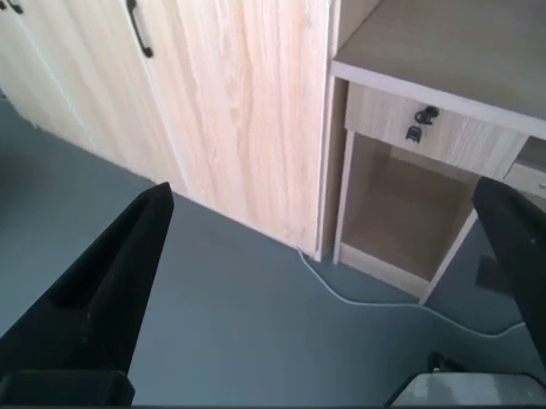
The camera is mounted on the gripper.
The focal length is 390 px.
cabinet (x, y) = (238, 97)
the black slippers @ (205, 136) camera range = no black slippers in view
